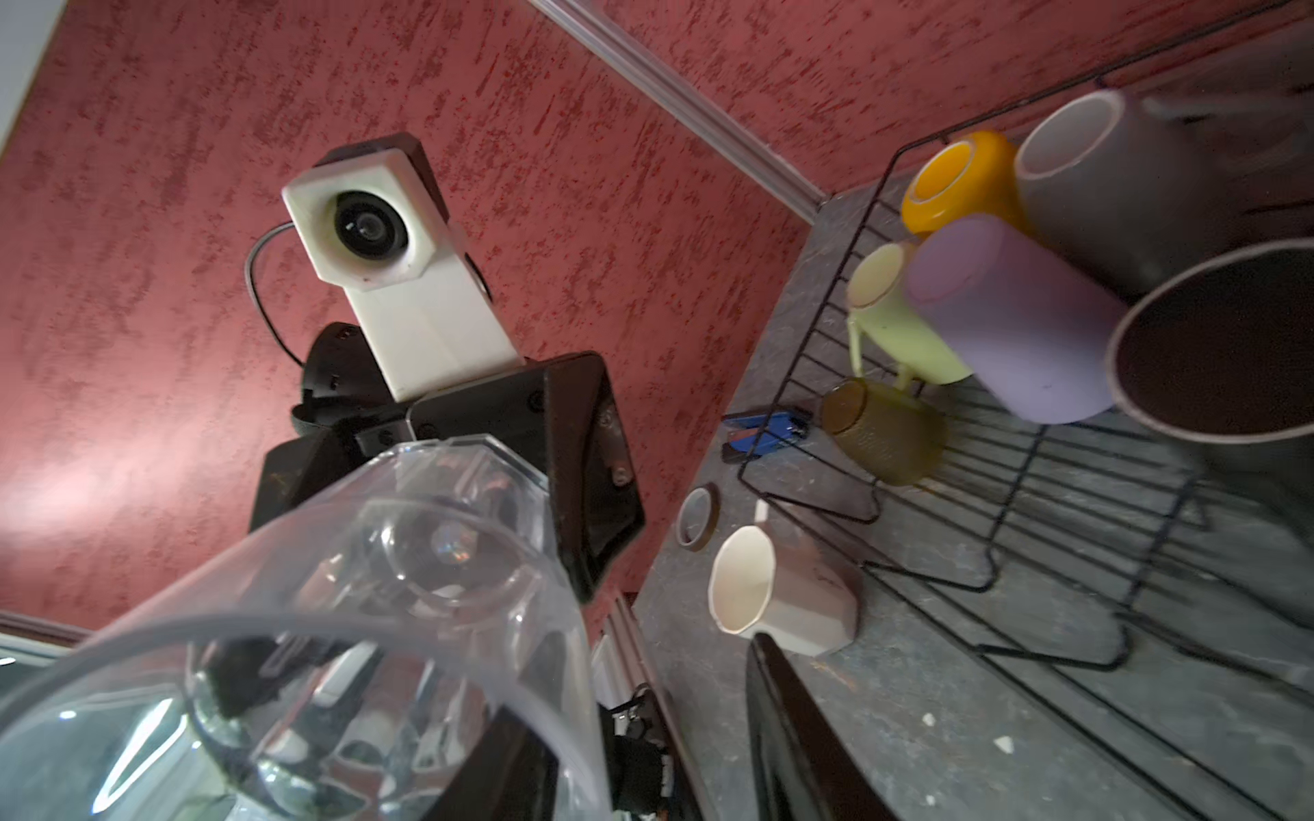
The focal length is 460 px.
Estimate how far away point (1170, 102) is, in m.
0.245
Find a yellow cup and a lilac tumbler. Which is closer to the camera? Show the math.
Yellow cup: pixel (883, 317), depth ≈ 35.9 cm
Lilac tumbler: pixel (1020, 315), depth ≈ 25.9 cm
Comparison: 25.9 < 35.9
Closer: lilac tumbler
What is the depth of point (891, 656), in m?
0.366
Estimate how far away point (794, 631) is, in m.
0.366
